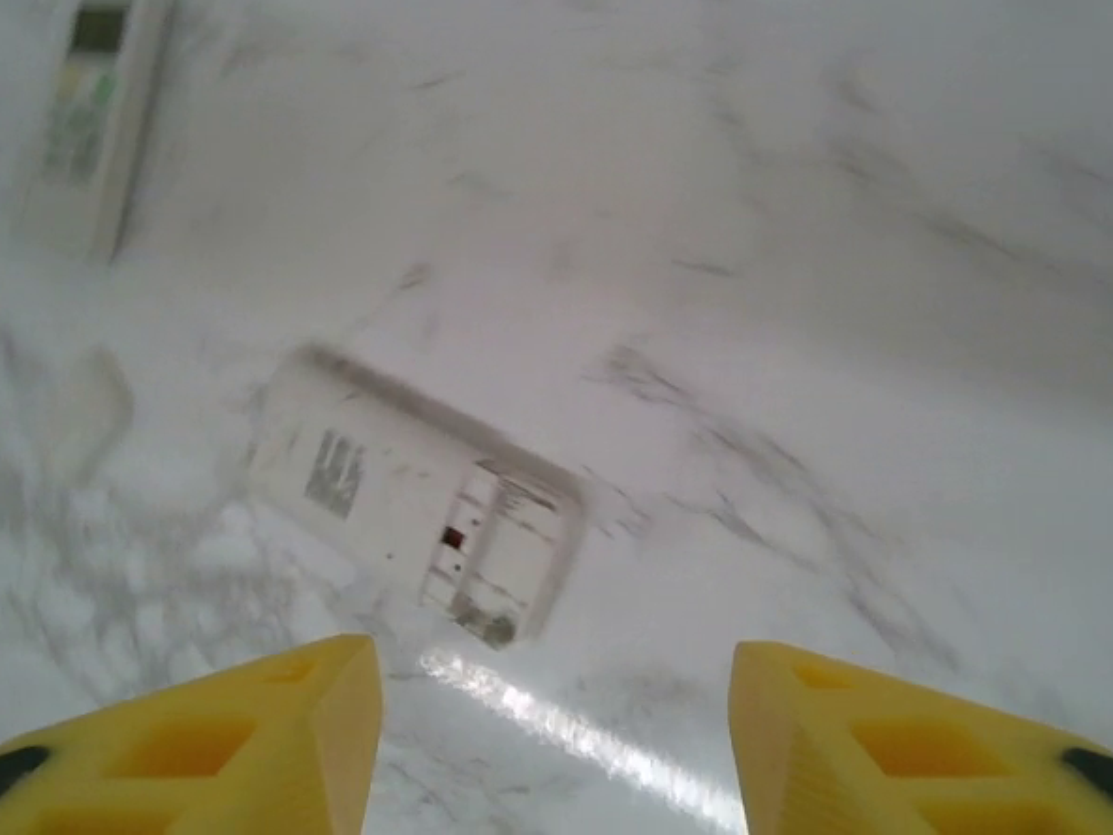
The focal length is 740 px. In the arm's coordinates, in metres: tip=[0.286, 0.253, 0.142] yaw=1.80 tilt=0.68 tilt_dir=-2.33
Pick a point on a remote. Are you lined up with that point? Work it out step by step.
Remote: at (89, 143)
Where the gripper would land, going straight down: (742, 566)
Offset right in the image ≈ -0.275 m
Offset up in the image ≈ 0.171 m
Image right, in the arm's axes = (cos(yaw), sin(yaw)) = (cos(1.80), sin(1.80)) = (-0.227, 0.974)
Image up, in the arm's axes = (-sin(yaw), cos(yaw)) = (-0.974, -0.227)
Move = offset right × image right + offset up × image up = -0.275 × (-0.227, 0.974) + 0.171 × (-0.974, -0.227) = (-0.104, -0.307) m
Target = tip + move = (0.286, 0.253) + (-0.104, -0.307) = (0.182, -0.054) m
Length of the move = √((-0.104)² + (-0.307)²) = 0.324 m
Lined up (within 0.02 m)? 0.324 ≥ 0.02, so no
